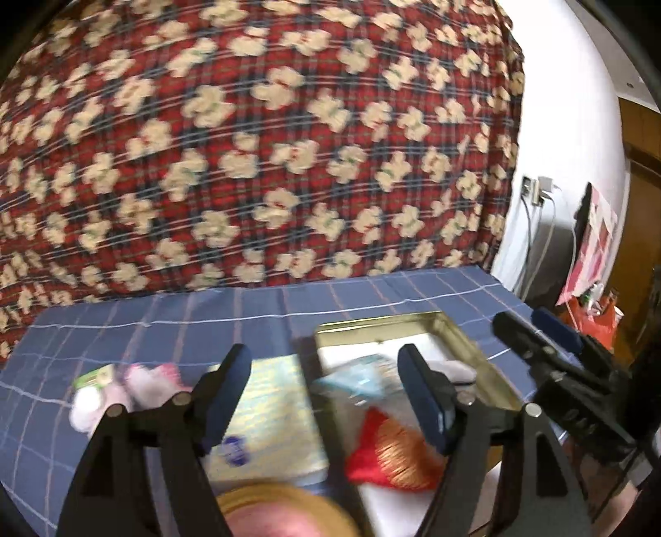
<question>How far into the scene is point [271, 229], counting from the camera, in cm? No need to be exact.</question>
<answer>roughly 43 cm</answer>
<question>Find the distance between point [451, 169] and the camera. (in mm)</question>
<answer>roughly 467 mm</answer>
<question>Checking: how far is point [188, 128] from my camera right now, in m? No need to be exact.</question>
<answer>roughly 0.29 m</answer>
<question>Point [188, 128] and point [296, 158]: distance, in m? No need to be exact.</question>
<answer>roughly 0.18 m</answer>
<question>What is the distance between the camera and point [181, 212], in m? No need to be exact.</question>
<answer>roughly 0.36 m</answer>
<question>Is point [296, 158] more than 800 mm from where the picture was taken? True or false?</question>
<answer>false</answer>
